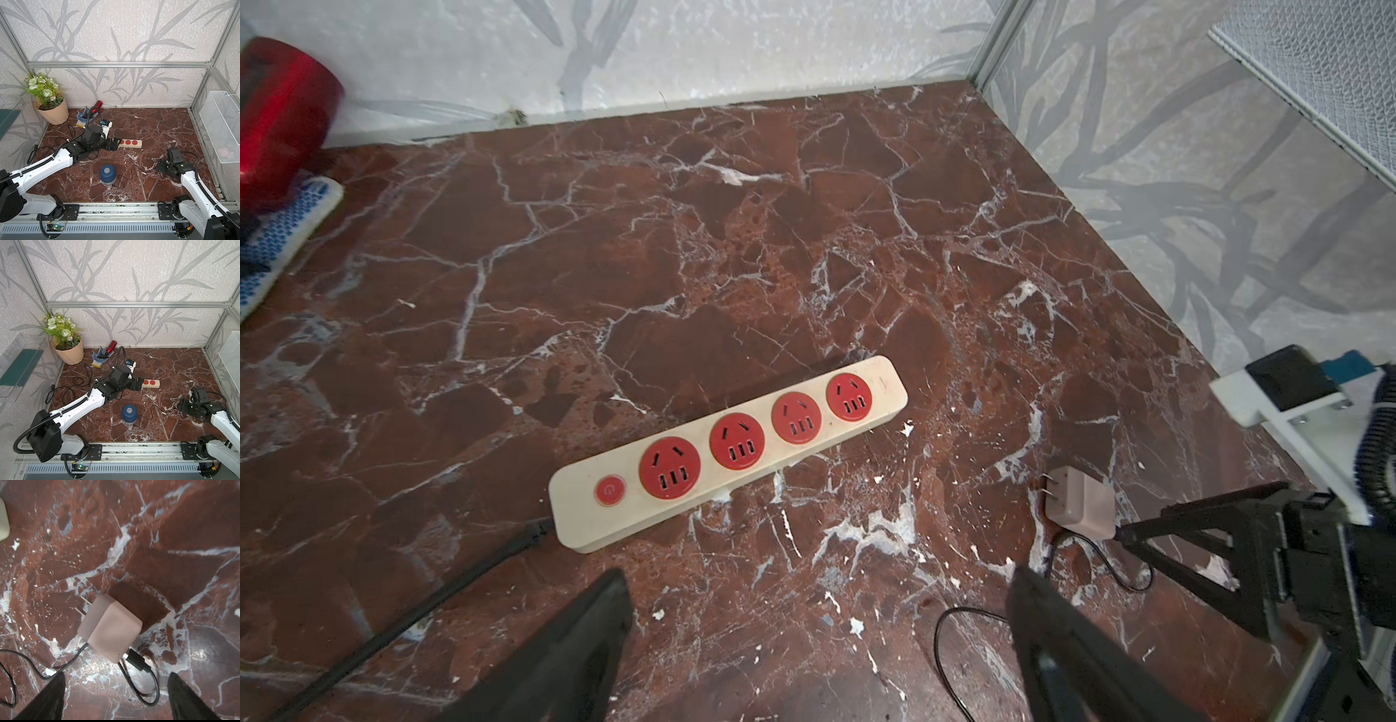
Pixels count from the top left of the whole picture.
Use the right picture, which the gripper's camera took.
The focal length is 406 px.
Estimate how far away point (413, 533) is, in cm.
23.5
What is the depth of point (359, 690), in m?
0.204
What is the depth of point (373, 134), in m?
0.338
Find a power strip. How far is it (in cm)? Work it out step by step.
Pixel: (727, 446)
Opposite edges: (555, 519), (895, 371)
Span in pixels = √((895 - 555)² + (519 - 371)²) = 371 px
Physical span ≈ 24.7 cm
Depth = focal length × physical span / span in pixels = 406 × 24.7 / 371 = 27.0 cm
